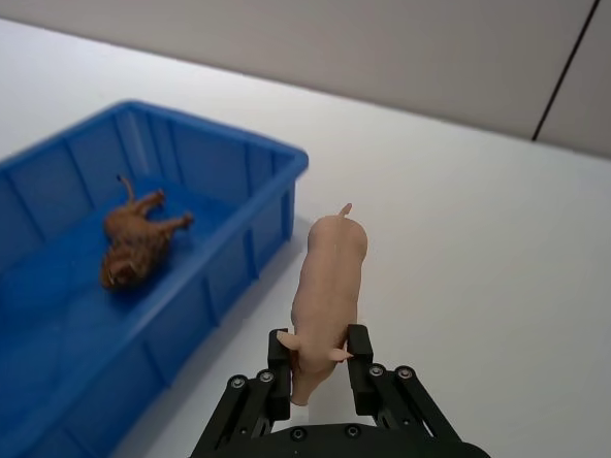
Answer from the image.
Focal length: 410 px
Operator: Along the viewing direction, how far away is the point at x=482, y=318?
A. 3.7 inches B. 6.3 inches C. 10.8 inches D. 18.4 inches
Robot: C
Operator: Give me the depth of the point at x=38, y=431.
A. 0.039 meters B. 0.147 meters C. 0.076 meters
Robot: B
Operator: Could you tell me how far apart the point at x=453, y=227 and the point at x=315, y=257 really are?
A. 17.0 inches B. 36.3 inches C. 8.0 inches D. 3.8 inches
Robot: C
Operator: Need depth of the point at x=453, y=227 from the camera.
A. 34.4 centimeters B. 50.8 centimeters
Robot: A
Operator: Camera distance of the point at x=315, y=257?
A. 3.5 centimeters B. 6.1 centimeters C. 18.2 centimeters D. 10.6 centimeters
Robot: C
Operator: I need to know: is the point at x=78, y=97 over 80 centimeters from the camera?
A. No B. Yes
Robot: A
